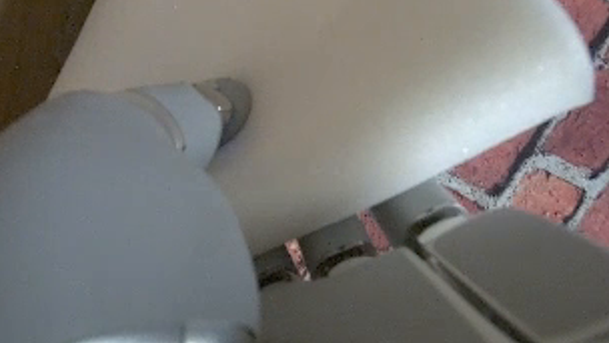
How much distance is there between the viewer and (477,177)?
1.696 ft

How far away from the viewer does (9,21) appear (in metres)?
0.194

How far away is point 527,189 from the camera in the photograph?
515mm

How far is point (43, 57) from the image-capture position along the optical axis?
22.7 centimetres
